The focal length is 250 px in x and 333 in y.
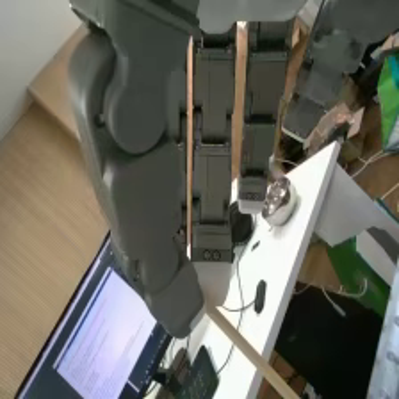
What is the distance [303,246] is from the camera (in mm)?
551

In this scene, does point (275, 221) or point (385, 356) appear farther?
point (275, 221)

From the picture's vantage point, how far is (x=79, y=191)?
2.435 metres

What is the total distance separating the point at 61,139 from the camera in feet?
8.114

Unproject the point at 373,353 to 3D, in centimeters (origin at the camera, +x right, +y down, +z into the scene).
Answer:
(41.4, 28.3, 58.6)

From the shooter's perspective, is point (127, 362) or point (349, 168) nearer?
point (127, 362)

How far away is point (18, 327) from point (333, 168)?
103.31 inches

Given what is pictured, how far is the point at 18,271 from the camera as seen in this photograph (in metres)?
2.181

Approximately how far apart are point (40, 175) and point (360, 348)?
8.781ft

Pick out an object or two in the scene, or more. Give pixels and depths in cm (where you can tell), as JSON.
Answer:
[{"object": "lit monitor", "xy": [105, 332], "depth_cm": 77.1}, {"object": "pale wooden chopstick", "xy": [248, 351]}]

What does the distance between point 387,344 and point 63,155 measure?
2.763 meters

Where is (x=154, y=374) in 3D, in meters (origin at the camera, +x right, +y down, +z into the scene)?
(-0.150, 0.416, 0.758)

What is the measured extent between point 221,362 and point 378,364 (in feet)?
1.443

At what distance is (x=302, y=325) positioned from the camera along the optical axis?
80.7 centimetres

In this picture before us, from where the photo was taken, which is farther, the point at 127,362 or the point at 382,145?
the point at 382,145

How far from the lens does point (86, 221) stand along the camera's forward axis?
2403mm

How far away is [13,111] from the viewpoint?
2.241 metres

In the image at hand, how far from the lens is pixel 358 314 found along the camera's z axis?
64.1 cm
